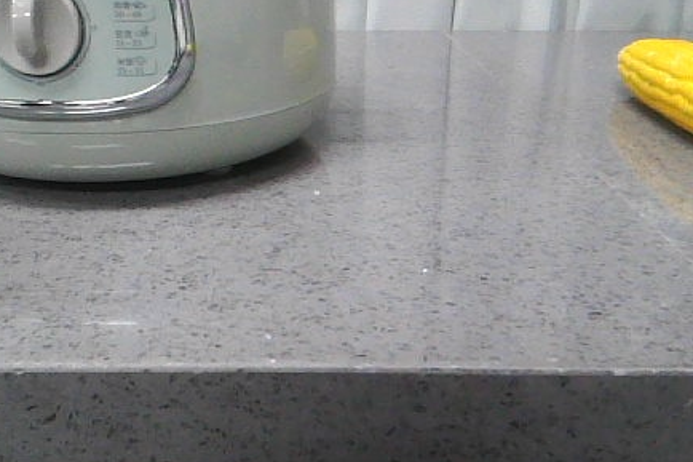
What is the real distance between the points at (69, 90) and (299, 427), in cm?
17.6
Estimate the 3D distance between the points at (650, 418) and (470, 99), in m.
0.635
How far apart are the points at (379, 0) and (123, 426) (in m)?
0.664
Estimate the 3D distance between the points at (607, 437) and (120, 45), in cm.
24.0
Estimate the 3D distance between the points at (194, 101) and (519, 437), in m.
0.200
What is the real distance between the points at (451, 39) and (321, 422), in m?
0.660
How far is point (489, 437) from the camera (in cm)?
26.0
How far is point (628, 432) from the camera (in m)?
0.257
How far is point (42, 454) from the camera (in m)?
0.263
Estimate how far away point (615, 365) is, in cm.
25.1
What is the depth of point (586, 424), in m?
0.257
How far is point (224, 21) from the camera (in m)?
0.351
